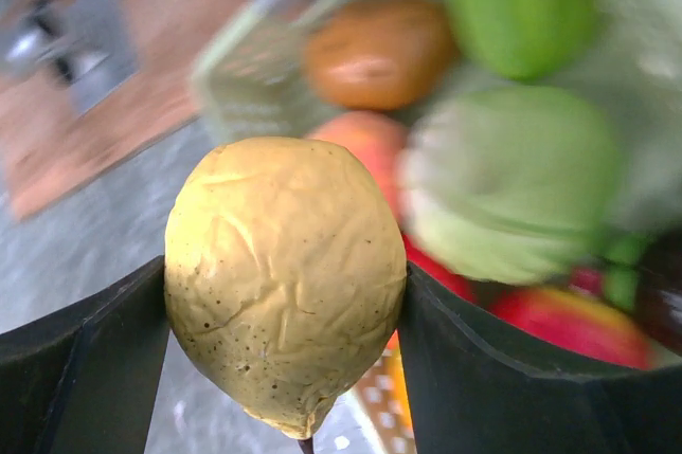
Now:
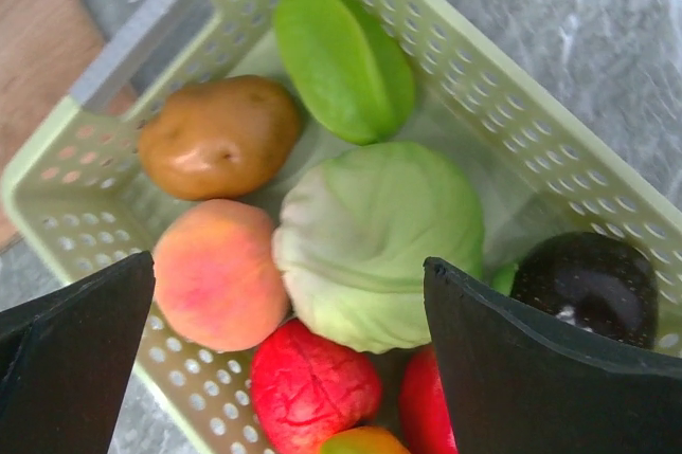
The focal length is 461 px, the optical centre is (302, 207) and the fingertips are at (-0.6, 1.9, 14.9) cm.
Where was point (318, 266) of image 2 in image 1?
[438, 190]
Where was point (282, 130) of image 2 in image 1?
[434, 57]
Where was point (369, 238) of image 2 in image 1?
[489, 176]
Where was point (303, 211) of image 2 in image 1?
[439, 138]
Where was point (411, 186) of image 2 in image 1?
[548, 135]
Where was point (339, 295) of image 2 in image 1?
[449, 220]
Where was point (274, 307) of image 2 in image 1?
[391, 216]
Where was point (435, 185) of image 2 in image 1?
[575, 139]
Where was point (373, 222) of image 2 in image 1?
[498, 162]
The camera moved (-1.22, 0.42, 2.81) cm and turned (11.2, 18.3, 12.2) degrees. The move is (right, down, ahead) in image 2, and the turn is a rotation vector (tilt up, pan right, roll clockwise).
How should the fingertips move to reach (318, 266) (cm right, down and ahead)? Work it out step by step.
Match in image 1: (438, 190)
Lens distortion: small
Corrected for the turn = (438, 190) rotated by (-11.2, -18.3, -12.2) degrees = (291, 268)
Shift in x = 291 - 318 = -27 px
Pixels from centre = 291 - 302 = -11 px
Depth = (focal length · move right - pixels from centre · move ahead) / shift = (461 · (-1.22) - (-11) · 2.81) / (-27) = (-562.42 - (-30.91)) / (-27) = -531.51 / (-27) = 19.7 cm
Right of the camera = (x - centre x) · depth / focal length = (318 - 302) · 19.7 / 461 = 0.7 cm
Down from the camera = (y - centre y) · depth / focal length = (266 - 207) · 19.7 / 461 = 2.5 cm
From the fingertips = (right, down, depth) - fingertips = (0.7, 2.5, 19.7) - (-0.6, 1.9, 14.9) = (1.3, 0.6, 4.8) cm
Would the fingertips close on that exact spot? no
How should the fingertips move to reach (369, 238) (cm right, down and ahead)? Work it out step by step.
Match in image 1: (489, 176)
Lens distortion: small
Corrected for the turn = (489, 176) rotated by (-11.2, -18.3, -12.2) degrees = (333, 244)
Shift in x = 333 - 369 = -36 px
Pixels from centre = 333 - 302 = 31 px
Depth = (focal length · move right - pixels from centre · move ahead) / shift = (461 · (-1.22) - 31 · 2.81) / (-36) = (-562.42 - 87.11) / (-36) = -649.53 / (-36) = 18.0 cm
Right of the camera = (x - centre x) · depth / focal length = (369 - 302) · 18.0 / 461 = 2.6 cm
Down from the camera = (y - centre y) · depth / focal length = (238 - 207) · 18.0 / 461 = 1.2 cm
From the fingertips = (right, down, depth) - fingertips = (2.6, 1.2, 18.0) - (-0.6, 1.9, 14.9) = (3.2, -0.7, 3.1) cm
Would the fingertips close on that exact spot? no
